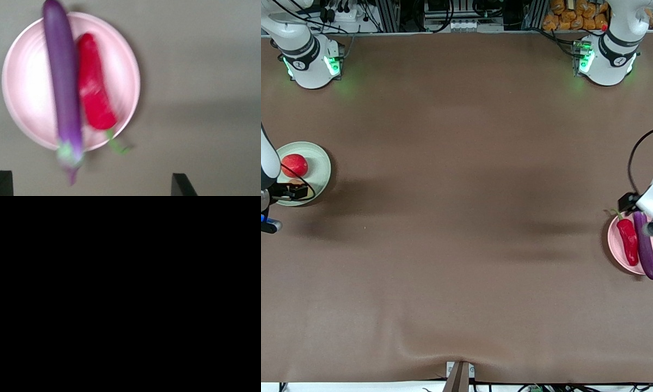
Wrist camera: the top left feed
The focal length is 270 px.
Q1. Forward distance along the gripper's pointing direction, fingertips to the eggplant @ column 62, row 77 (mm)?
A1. Roughly 187 millimeters.

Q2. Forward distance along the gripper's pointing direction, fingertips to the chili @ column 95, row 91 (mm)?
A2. Roughly 193 millimeters.

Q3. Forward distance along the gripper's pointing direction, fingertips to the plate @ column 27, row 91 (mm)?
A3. Roughly 250 millimeters.

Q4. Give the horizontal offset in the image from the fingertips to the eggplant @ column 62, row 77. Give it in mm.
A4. Left 50 millimeters.

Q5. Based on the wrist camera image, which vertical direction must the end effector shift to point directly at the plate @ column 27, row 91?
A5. Up.

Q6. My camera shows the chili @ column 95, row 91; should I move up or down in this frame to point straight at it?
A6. Up.

